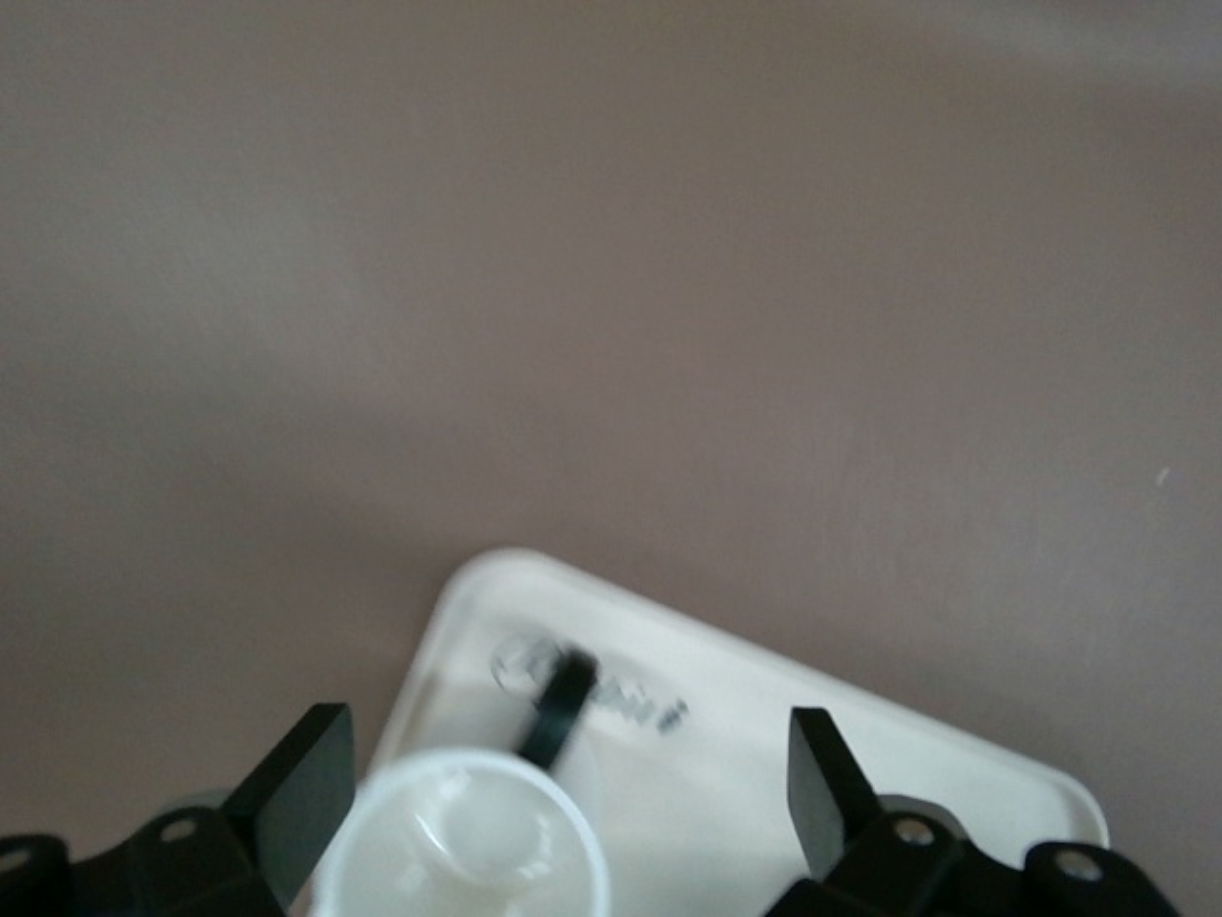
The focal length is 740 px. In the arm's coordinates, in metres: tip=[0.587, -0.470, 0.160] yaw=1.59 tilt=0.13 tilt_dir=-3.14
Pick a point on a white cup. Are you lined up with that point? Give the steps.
White cup: at (461, 849)
Where the gripper would land: (593, 624)
Error right in the picture ≈ -0.060 m
Error up in the picture ≈ -0.097 m
Picture right, in the arm's axes = (cos(yaw), sin(yaw)) = (cos(1.59), sin(1.59)) = (-0.019, 1.000)
Picture up, in the arm's axes = (-sin(yaw), cos(yaw)) = (-1.000, -0.019)
Move = error right × picture right + error up × picture up = -0.060 × (-0.019, 1.000) + (-0.097) × (-1.000, -0.019) = (0.098, -0.058) m
Goal = tip + move = (0.587, -0.470) + (0.098, -0.058) = (0.685, -0.528) m
Length of the move = √(0.098² + (-0.058)²) = 0.114 m
Lined up (within 0.02 m)? 0.114 ≥ 0.02, so no
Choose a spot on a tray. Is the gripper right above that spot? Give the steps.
Tray: at (757, 746)
Where the gripper would land: (593, 624)
Error right in the picture ≈ 0.070 m
Error up in the picture ≈ -0.053 m
Picture right, in the arm's axes = (cos(yaw), sin(yaw)) = (cos(1.59), sin(1.59)) = (-0.019, 1.000)
Picture up, in the arm's axes = (-sin(yaw), cos(yaw)) = (-1.000, -0.019)
Move = error right × picture right + error up × picture up = 0.070 × (-0.019, 1.000) + (-0.053) × (-1.000, -0.019) = (0.052, 0.071) m
Goal = tip + move = (0.587, -0.470) + (0.052, 0.071) = (0.639, -0.399) m
Length of the move = √(0.052² + 0.071²) = 0.088 m
Lined up (within 0.02 m)? 0.088 ≥ 0.02, so no
